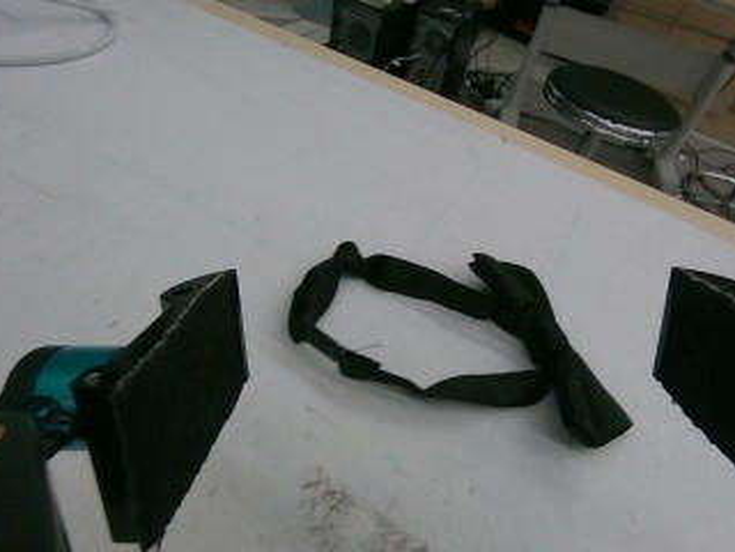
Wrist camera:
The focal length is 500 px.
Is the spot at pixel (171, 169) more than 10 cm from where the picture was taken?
Yes

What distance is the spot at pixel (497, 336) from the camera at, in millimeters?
229 mm

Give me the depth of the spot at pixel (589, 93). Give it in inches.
42.2 in

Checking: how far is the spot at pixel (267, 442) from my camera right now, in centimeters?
17.7 cm

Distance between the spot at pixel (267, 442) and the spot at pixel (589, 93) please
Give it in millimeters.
1136 mm

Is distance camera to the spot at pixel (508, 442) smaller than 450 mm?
Yes

